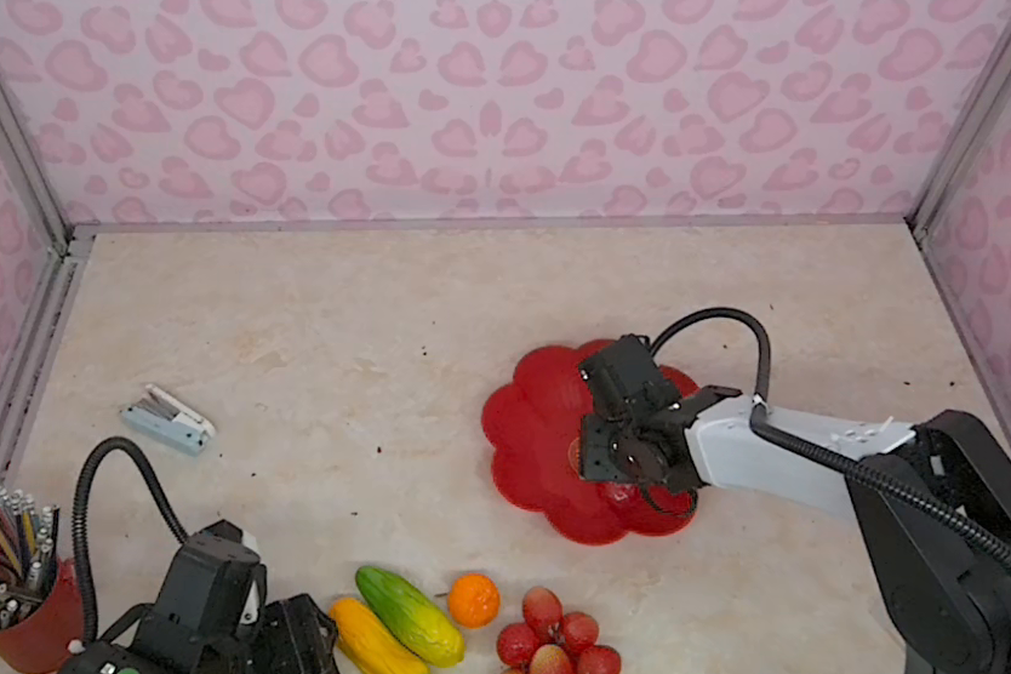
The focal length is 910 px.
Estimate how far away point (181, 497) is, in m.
0.987
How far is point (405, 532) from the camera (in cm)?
95.0
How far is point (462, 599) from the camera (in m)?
0.864
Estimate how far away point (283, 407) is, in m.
1.053
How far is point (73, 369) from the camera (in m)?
1.096
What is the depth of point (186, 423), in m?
1.010
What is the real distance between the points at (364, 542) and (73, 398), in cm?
39.4
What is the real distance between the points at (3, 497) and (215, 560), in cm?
28.2
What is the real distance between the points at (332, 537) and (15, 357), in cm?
51.1
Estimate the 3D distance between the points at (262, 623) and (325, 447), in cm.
29.4
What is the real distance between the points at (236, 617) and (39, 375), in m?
0.573
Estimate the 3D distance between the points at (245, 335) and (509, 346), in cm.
32.6
